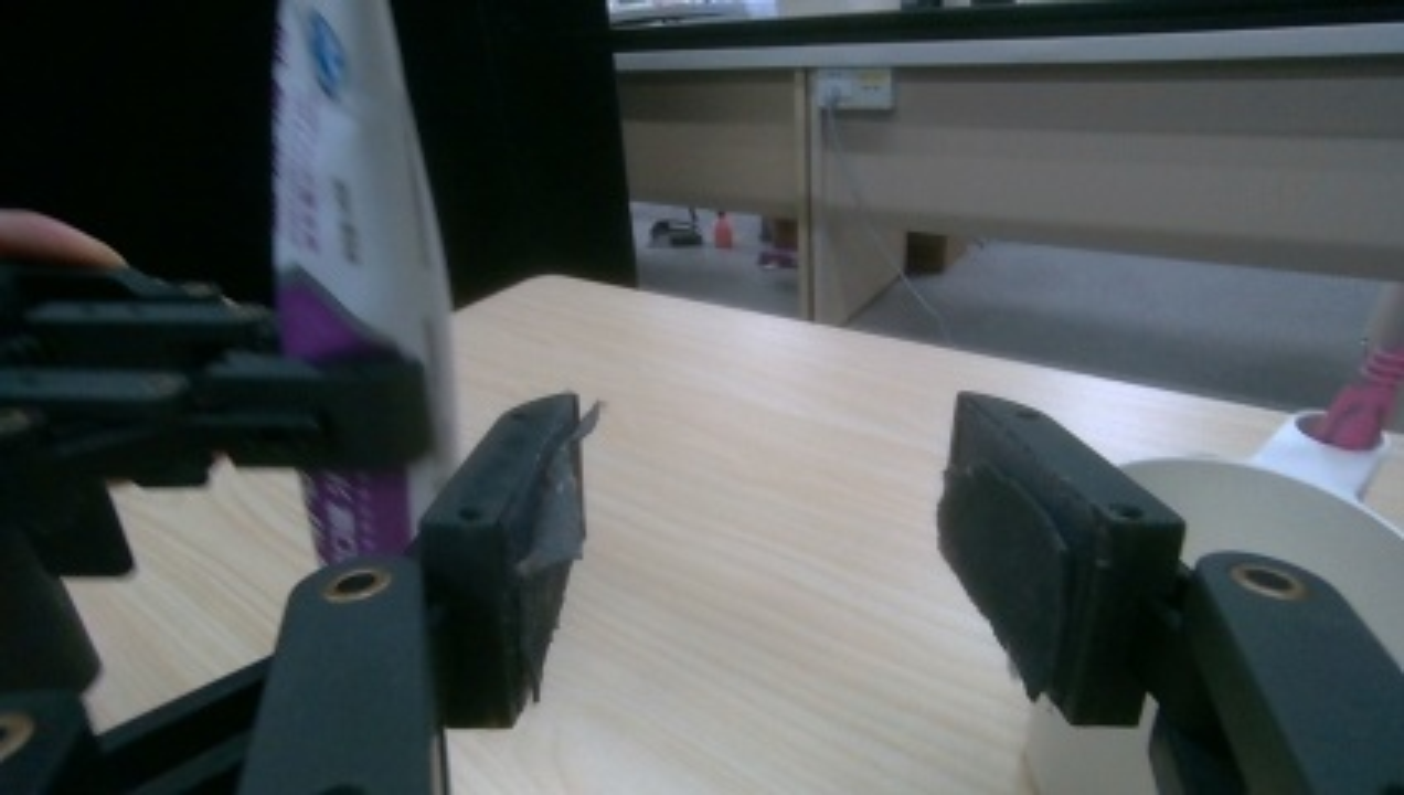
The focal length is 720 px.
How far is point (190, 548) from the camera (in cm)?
36.5
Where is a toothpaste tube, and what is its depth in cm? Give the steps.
Pixel: (359, 250)
Edges: (278, 283), (444, 275)
Size in the image = √((444 - 278)² + (283 - 275)²) = 166 px
Physical size ≈ 3.4 cm
Depth = focal length × physical size / size in the image = 720 × 3.4 / 166 = 14.7 cm
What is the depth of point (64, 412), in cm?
13.1
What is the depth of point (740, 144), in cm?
176.2
